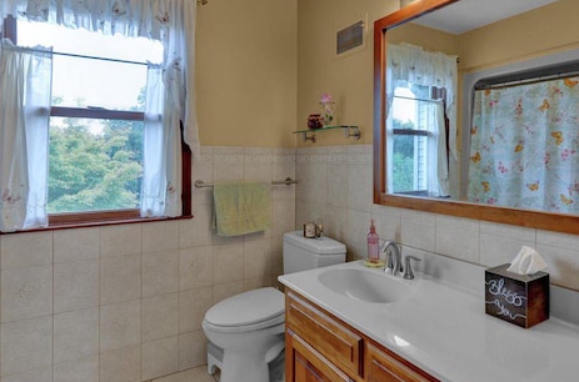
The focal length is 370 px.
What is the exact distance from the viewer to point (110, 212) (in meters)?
2.18

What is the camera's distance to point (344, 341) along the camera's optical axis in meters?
1.26

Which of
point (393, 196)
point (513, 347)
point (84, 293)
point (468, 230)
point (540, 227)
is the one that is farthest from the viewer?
point (84, 293)

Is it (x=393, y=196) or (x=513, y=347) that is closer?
(x=513, y=347)

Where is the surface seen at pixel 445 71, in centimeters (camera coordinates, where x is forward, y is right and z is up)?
(151, 68, 52)

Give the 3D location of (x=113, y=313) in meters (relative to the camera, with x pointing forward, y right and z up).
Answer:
(2.18, -0.98, -0.68)

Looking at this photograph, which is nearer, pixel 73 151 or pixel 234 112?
pixel 73 151

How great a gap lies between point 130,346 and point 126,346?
0.02m

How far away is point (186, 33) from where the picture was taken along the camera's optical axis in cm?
217

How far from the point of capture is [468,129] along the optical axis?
144 cm

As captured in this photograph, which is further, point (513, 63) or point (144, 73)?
point (144, 73)

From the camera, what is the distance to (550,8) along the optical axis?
113 cm

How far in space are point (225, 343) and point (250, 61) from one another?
1719 millimetres

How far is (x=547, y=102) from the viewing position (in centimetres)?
116

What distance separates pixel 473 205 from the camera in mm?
1398

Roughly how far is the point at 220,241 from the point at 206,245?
0.09m

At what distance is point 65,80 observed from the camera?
1993mm

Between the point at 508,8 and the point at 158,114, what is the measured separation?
182 cm

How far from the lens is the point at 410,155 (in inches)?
66.5

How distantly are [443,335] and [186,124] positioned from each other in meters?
1.75

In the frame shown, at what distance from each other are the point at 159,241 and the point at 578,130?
6.89 ft

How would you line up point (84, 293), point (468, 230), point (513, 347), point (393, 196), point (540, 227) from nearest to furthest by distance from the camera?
point (513, 347)
point (540, 227)
point (468, 230)
point (393, 196)
point (84, 293)

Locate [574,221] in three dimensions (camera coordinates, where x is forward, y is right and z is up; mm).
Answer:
(1082, 881, -94)
